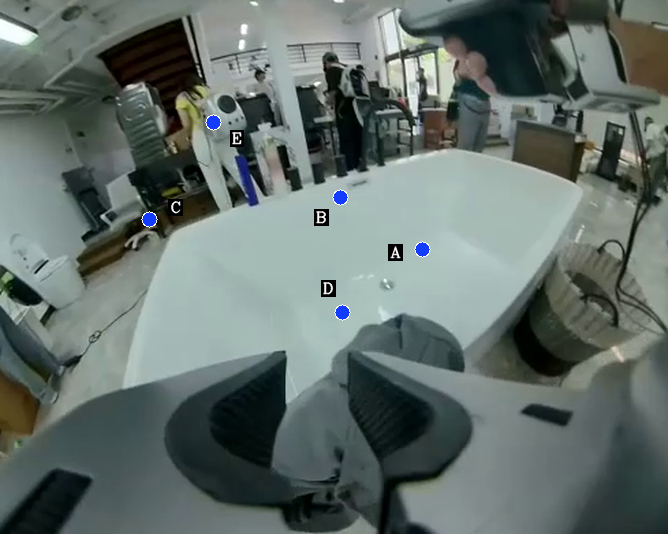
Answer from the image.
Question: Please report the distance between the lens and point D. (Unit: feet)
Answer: 2.9

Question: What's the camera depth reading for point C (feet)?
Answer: 6.9

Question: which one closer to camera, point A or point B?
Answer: point B

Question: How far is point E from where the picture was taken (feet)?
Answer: 4.4

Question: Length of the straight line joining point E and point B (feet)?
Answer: 4.9

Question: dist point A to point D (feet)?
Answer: 1.9

